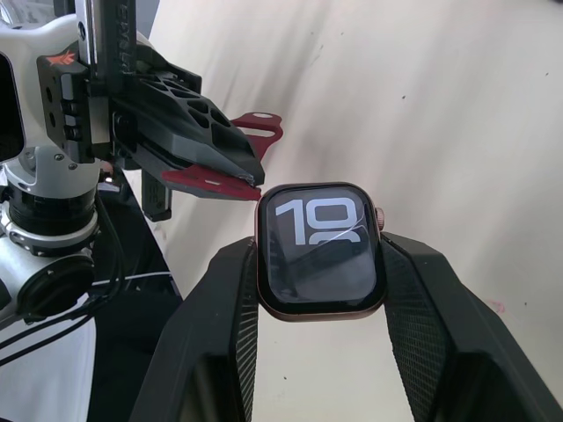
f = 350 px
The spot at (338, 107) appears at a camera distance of 211 mm.
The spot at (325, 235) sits 96 mm from the camera.
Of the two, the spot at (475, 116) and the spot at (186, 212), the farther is the spot at (186, 212).
